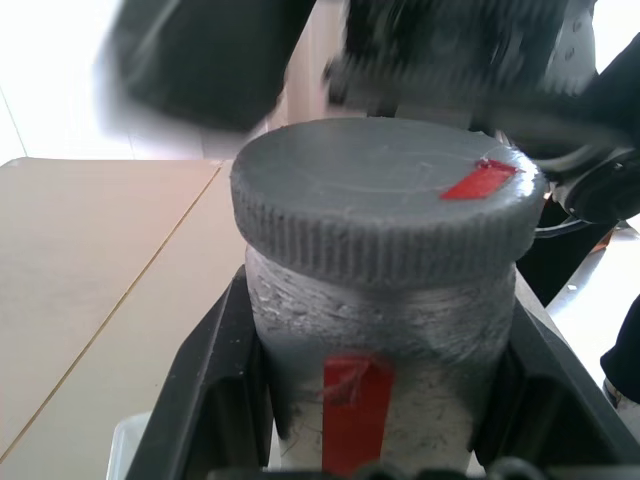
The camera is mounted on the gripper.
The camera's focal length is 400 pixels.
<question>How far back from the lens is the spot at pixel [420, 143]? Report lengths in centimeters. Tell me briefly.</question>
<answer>Approximately 7.0 centimeters.</answer>
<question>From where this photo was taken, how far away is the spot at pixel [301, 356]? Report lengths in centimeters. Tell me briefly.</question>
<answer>6.1 centimeters.</answer>
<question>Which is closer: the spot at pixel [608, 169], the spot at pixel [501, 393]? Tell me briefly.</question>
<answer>the spot at pixel [501, 393]</answer>
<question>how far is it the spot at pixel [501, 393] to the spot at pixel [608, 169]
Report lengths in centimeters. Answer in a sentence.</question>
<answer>The distance is about 25.1 centimeters.</answer>
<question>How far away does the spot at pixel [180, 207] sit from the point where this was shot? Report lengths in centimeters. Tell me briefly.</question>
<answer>55.4 centimeters.</answer>
